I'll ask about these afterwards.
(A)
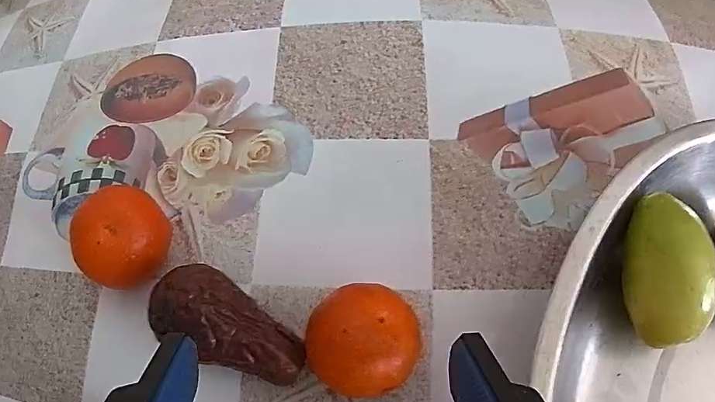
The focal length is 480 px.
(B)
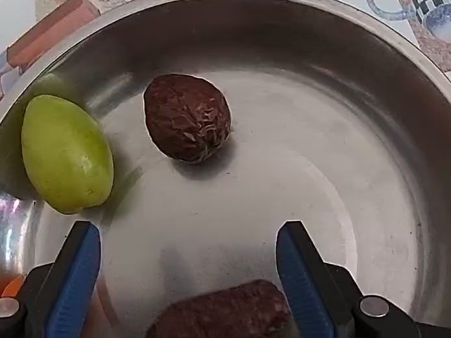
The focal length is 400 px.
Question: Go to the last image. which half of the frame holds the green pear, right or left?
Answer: Left

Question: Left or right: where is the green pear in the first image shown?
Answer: Right

